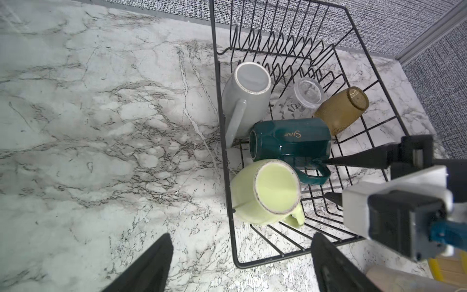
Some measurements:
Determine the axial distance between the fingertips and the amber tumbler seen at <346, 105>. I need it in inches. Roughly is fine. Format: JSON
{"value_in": 9}

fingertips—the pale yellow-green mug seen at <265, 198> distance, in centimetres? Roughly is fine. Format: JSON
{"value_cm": 7}

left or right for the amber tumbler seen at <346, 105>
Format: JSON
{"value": "right"}

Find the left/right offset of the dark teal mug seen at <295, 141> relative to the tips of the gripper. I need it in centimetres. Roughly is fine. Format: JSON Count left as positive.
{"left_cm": -7}

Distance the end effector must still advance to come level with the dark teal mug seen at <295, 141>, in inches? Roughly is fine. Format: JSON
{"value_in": 5}

